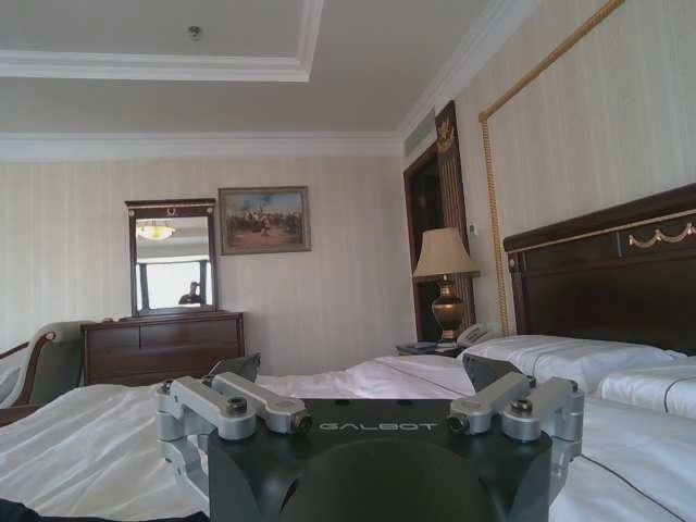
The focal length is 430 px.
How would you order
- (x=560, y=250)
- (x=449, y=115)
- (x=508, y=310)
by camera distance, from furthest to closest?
(x=449, y=115) → (x=508, y=310) → (x=560, y=250)

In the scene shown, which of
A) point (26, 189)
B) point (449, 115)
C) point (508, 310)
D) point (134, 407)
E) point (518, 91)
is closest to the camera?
point (134, 407)

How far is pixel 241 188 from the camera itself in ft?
12.53

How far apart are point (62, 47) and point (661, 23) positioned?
3082 mm

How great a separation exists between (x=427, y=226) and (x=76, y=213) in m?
3.04

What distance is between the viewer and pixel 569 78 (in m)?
1.87

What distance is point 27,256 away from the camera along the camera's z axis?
345.3cm

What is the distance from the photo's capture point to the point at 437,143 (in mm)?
3222

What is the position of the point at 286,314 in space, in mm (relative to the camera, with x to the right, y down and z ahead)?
(-506, 449, 3784)

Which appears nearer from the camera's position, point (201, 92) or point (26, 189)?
point (201, 92)

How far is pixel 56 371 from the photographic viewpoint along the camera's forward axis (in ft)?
9.71

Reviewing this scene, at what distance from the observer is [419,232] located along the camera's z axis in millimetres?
3921

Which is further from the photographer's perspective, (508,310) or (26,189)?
(26,189)

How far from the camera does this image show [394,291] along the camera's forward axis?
3.97 meters

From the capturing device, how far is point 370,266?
3958mm

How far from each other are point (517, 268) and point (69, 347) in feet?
10.05

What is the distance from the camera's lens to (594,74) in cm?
172.9

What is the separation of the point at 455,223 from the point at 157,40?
2.27 metres

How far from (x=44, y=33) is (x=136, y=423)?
252.0cm

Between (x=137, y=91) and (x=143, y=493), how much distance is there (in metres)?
3.00

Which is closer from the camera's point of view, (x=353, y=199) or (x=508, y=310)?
(x=508, y=310)

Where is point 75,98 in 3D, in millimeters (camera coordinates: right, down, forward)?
(-1908, -1181, 3004)

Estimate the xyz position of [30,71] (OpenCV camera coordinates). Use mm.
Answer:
(-1965, -1214, 2654)
